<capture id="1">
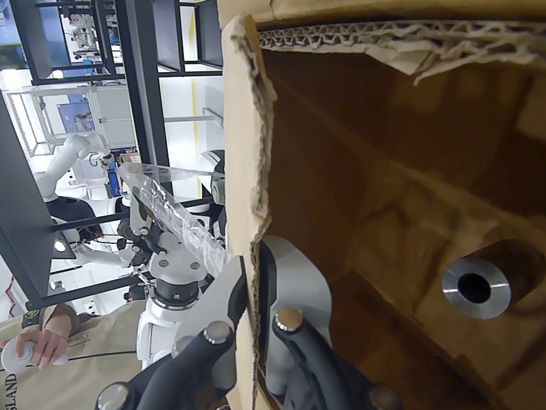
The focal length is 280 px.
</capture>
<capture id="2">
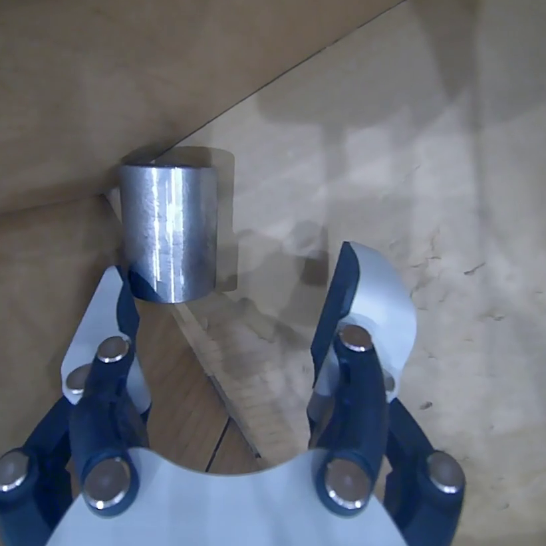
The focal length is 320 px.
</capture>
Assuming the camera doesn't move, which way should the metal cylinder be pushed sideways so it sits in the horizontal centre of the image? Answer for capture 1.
left

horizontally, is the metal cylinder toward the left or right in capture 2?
left

